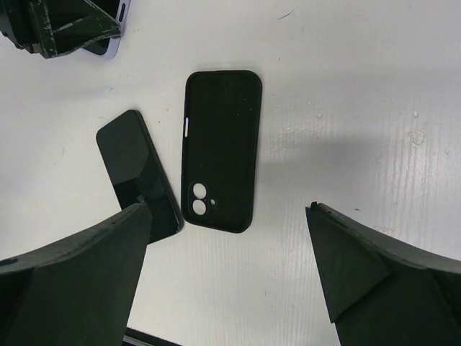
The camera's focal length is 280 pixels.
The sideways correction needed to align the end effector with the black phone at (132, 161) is 4.4 inches to the left.
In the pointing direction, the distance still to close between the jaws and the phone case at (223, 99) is 5.5 inches.
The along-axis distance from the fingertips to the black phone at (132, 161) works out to 5.1 inches.
